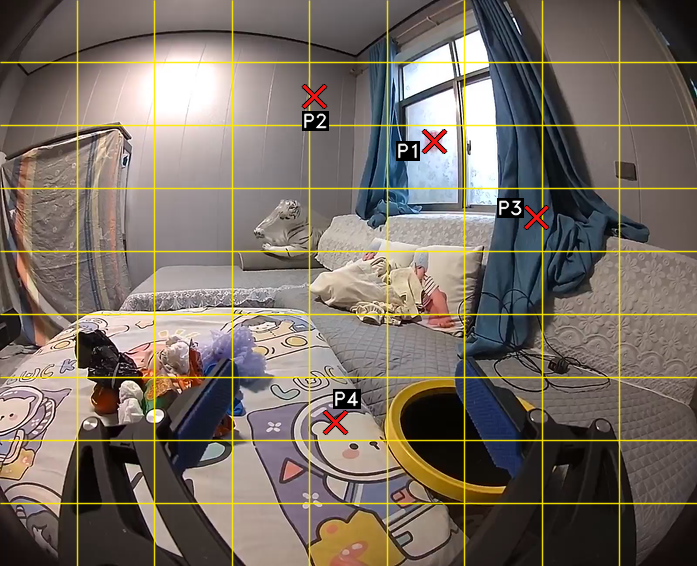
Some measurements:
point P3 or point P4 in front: point P4
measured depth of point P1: 6.1 ft
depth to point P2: 7.5 ft
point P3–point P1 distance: 4.3 ft
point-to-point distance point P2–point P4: 9.6 ft
